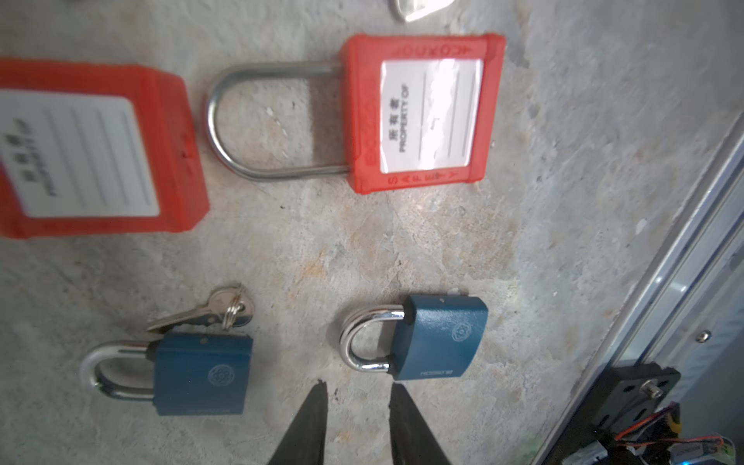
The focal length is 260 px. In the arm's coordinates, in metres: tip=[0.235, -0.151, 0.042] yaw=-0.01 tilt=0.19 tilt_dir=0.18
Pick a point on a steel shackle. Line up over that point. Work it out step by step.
Steel shackle: pixel (376, 314)
Where the gripper would land: (342, 329)
Offset right in the picture: about 0.017 m
Offset up in the picture: about 0.006 m
Picture right, in the arm's axes = (cos(yaw), sin(yaw)) = (cos(-0.01), sin(-0.01)) = (1.000, -0.010)
Picture up, in the arm's axes = (-sin(yaw), cos(yaw)) = (0.010, 1.000)
Move = offset right * picture right + offset up * picture up = 0.017 * (1.000, -0.010) + 0.006 * (0.010, 1.000) = (0.017, 0.006) m
Goal = tip + move = (0.235, -0.151) + (0.017, 0.006) = (0.252, -0.145) m
Length of the move = sqrt(0.017^2 + 0.006^2) = 0.018 m
Already lined up (within 0.02 m)? 0.018 < 0.02, so yes
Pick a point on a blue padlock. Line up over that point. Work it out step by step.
Blue padlock: pixel (202, 364)
Where the gripper would land: (342, 329)
Offset right in the picture: about -0.057 m
Offset up in the picture: about 0.003 m
Picture right, in the arm's axes = (cos(yaw), sin(yaw)) = (cos(-0.01), sin(-0.01)) = (1.000, -0.010)
Picture up, in the arm's axes = (-sin(yaw), cos(yaw)) = (0.010, 1.000)
Move = offset right * picture right + offset up * picture up = -0.057 * (1.000, -0.010) + 0.003 * (0.010, 1.000) = (-0.057, 0.004) m
Goal = tip + move = (0.235, -0.151) + (-0.057, 0.004) = (0.178, -0.147) m
Length of the move = sqrt((-0.057)^2 + 0.004^2) = 0.057 m
Already lined up (within 0.02 m)? 0.057 >= 0.02, so no
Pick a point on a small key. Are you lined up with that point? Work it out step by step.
Small key: pixel (228, 307)
Where the gripper would land: (342, 329)
Offset right in the picture: about -0.047 m
Offset up in the picture: about 0.020 m
Picture right, in the arm's axes = (cos(yaw), sin(yaw)) = (cos(-0.01), sin(-0.01)) = (1.000, -0.010)
Picture up, in the arm's axes = (-sin(yaw), cos(yaw)) = (0.010, 1.000)
Move = offset right * picture right + offset up * picture up = -0.047 * (1.000, -0.010) + 0.020 * (0.010, 1.000) = (-0.047, 0.020) m
Goal = tip + move = (0.235, -0.151) + (-0.047, 0.020) = (0.188, -0.131) m
Length of the move = sqrt((-0.047)^2 + 0.020^2) = 0.051 m
Lined up (within 0.02 m)? 0.051 >= 0.02, so no
